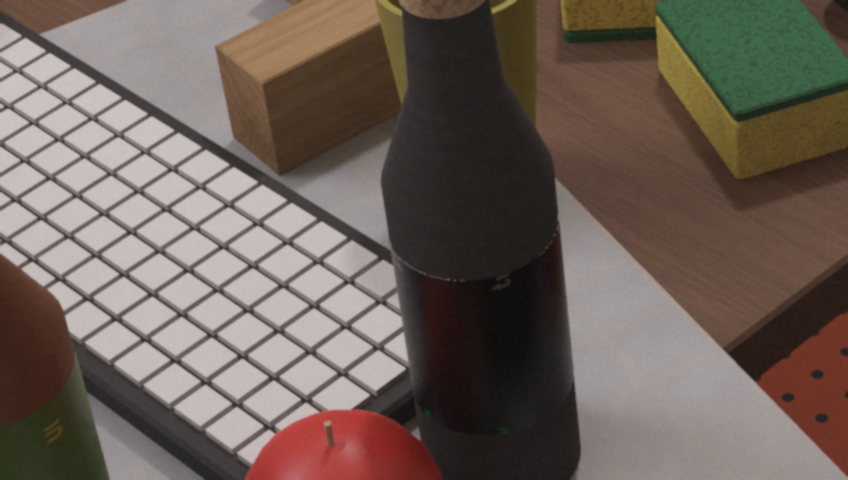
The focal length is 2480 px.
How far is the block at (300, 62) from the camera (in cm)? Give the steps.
Physical span ≈ 6.3 cm
Edges: (277, 15), (341, 143)
Span in the image = √((341 − 277)² + (143 − 15)²) = 143 px
Distance from the camera = focal length × physical span ÷ span in the image = 2480 × 6.3 ÷ 143 = 109.3 cm
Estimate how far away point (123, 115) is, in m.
1.105
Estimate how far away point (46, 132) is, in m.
1.106
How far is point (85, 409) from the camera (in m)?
0.874
